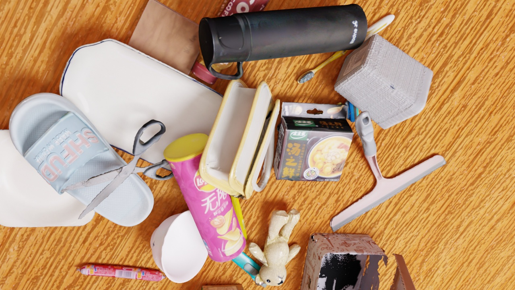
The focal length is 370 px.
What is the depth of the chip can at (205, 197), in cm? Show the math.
Edges: (181, 136), (232, 258)
True span across the view ≈ 21.1 cm
Span in pixels = sqrt((232 - 181)^2 + (258 - 136)^2) = 132 px
Distance from the camera = focal length * true span / span in pixels = 370 * 21.1 / 132 = 59.1 cm
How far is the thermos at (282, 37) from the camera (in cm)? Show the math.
Edges: (200, 51), (367, 28)
True span across the view ≈ 24.4 cm
Span in pixels = sqrt((367 - 200)^2 + (51 - 28)^2) = 169 px
Distance from the camera = focal length * true span / span in pixels = 370 * 24.4 / 169 = 53.4 cm
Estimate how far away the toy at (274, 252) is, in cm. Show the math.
Edges: (274, 210), (274, 285)
True span across the view ≈ 13.5 cm
Span in pixels = 285 - 210 = 75 px
Distance from the camera = focal length * true span / span in pixels = 370 * 13.5 / 75 = 66.6 cm
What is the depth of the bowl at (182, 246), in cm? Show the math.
Edges: (165, 219), (191, 279)
True span across the view ≈ 11.0 cm
Span in pixels = sqrt((191 - 165)^2 + (279 - 219)^2) = 65 px
Distance from the camera = focal length * true span / span in pixels = 370 * 11.0 / 65 = 62.6 cm
